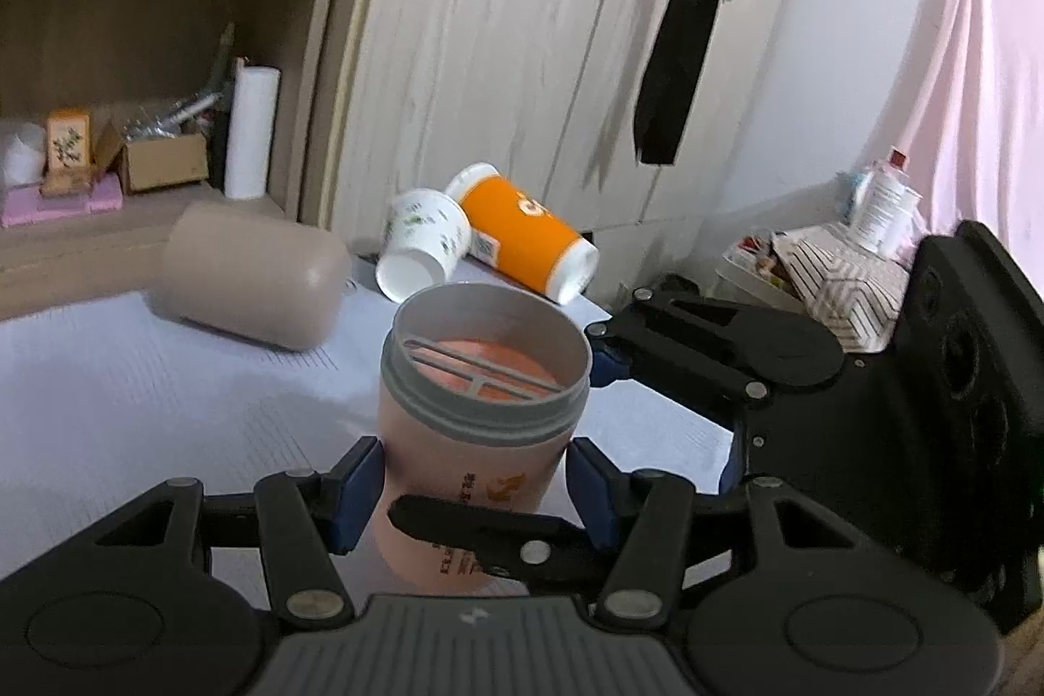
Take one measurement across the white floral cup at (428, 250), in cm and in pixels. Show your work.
True size ≈ 6.2 cm
Endpoints: (384, 238), (461, 259)
Size in the image = sqrt((461 - 384)^2 + (259 - 238)^2) = 80 px
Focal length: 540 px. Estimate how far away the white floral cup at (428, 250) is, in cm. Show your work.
Depth = focal length * true size / size in the image = 540 * 6.2 / 80 = 41.9 cm
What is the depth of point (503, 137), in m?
0.76
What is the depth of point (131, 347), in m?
0.29
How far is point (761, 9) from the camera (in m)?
1.03
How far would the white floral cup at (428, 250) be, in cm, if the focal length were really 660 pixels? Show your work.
Depth = focal length * true size / size in the image = 660 * 6.2 / 80 = 51.1 cm
